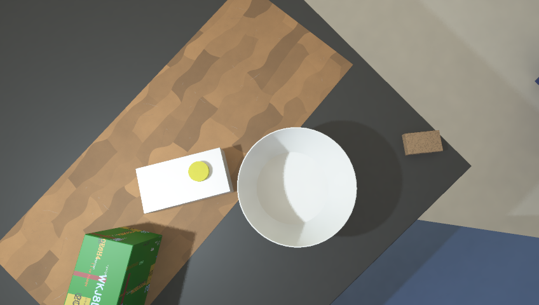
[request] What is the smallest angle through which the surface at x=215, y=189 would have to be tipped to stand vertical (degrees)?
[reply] approx. 90 deg
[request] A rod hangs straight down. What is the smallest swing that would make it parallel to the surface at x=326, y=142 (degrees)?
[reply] approx. 9 deg
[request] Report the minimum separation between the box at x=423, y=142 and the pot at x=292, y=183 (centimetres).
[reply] approx. 14cm
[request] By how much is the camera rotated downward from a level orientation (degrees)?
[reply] approx. 81 deg
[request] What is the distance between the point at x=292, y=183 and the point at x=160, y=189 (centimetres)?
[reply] approx. 23cm
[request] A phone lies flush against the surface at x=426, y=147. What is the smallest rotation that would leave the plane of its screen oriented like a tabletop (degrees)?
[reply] approx. 0 deg
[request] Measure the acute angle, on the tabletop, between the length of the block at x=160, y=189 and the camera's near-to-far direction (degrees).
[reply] approx. 77 deg
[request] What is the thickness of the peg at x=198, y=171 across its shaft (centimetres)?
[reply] approx. 3cm
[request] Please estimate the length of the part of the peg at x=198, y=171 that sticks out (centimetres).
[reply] approx. 1cm
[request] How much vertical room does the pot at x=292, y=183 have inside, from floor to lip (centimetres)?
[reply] approx. 9cm
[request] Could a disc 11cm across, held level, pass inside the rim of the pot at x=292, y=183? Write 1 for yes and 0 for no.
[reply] 1
